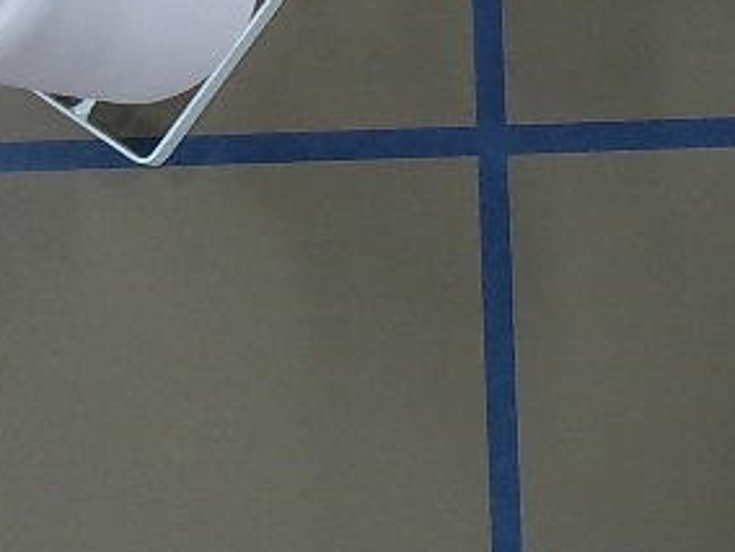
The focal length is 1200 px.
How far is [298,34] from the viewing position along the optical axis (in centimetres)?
39.9

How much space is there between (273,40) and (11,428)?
152 mm

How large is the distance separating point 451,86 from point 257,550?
16.3 centimetres

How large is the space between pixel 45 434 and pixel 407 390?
0.12m

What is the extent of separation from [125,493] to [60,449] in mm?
25

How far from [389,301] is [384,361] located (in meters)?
0.02

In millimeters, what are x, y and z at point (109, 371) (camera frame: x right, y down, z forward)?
(-83, 31, 406)

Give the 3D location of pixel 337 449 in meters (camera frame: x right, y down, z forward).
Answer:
(-0.009, 0.056, 0.401)

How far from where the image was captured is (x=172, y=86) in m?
0.31

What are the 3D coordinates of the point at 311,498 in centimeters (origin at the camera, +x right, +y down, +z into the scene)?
(-1.7, 7.2, 40.2)

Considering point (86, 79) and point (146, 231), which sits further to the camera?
point (146, 231)

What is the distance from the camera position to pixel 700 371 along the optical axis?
1.284 ft

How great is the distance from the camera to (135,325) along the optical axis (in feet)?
1.33

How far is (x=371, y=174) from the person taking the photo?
39.8 cm

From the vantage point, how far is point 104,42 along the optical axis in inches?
10.55

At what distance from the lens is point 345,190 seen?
39.9cm

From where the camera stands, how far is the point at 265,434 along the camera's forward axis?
1.322 ft

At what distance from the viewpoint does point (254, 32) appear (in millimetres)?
397

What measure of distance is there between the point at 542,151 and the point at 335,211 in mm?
71

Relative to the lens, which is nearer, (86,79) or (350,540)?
(86,79)

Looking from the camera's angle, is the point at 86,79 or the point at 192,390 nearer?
the point at 86,79
